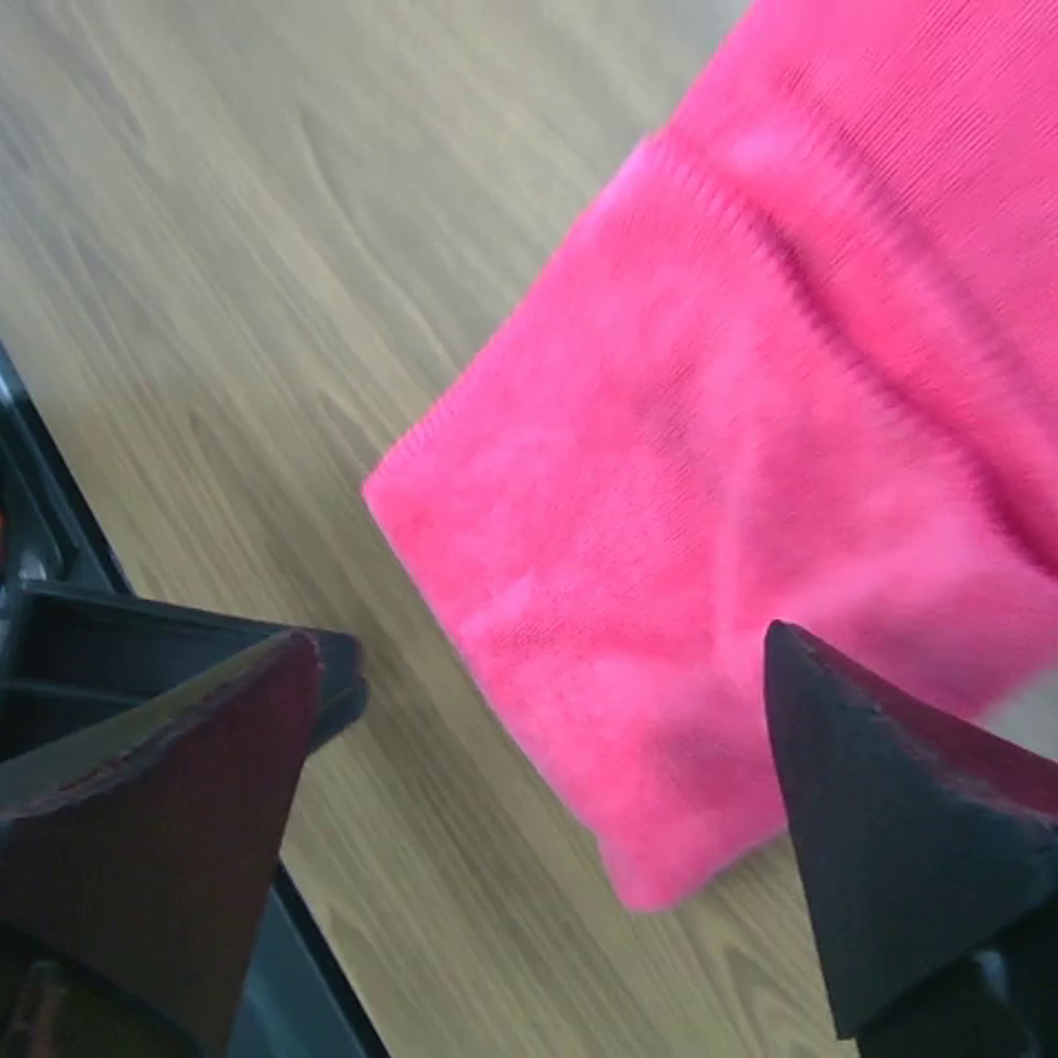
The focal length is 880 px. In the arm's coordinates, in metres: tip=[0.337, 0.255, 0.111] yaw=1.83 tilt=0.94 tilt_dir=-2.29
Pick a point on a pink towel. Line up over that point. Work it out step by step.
Pink towel: at (889, 364)
Where the gripper would land: (753, 575)
Offset right in the image ≈ 0.032 m
Offset up in the image ≈ 0.050 m
Image right, in the arm's axes = (cos(yaw), sin(yaw)) = (cos(1.83), sin(1.83)) = (-0.256, 0.967)
Image up, in the arm's axes = (-sin(yaw), cos(yaw)) = (-0.967, -0.256)
Move = offset right × image right + offset up × image up = 0.032 × (-0.256, 0.967) + 0.050 × (-0.967, -0.256) = (-0.057, 0.018) m
Target = tip + move = (0.337, 0.255) + (-0.057, 0.018) = (0.280, 0.273) m
Length of the move = √((-0.057)² + 0.018²) = 0.060 m
Lined up before the move (within 0.02 m)? 0.060 ≥ 0.02, so no
